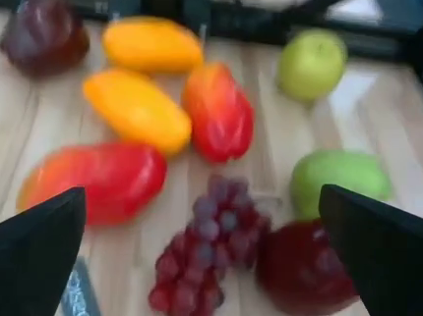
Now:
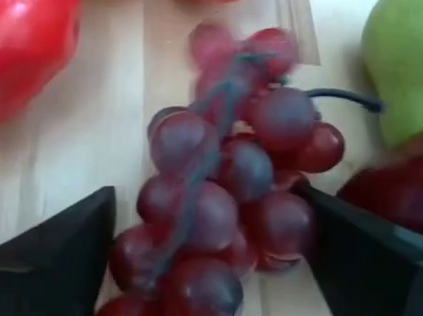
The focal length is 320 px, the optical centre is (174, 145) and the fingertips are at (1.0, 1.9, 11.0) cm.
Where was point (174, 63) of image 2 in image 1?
[201, 188]
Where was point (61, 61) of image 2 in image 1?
[156, 193]
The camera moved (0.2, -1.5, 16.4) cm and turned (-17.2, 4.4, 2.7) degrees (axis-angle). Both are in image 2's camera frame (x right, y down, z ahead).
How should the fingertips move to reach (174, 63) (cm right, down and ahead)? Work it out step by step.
Match in image 1: (201, 188)
Lens distortion: small, but the shift is too small to rely on once the turn is undone
Depth: about 13.2 cm
Right of the camera = (x - centre x) * depth / focal length = (174 - 174) * 13.2 / 320 = 0.0 cm
Down from the camera = (y - centre y) * depth / focal length = (63 - 145) * 13.2 / 320 = -3.4 cm
Offset = (right, down, depth) - fingertips = (0.0, -3.4, 13.2) - (1.0, 1.9, 11.0) = (-1.0, -5.3, 2.2) cm
Is that point where the fingertips would close? no
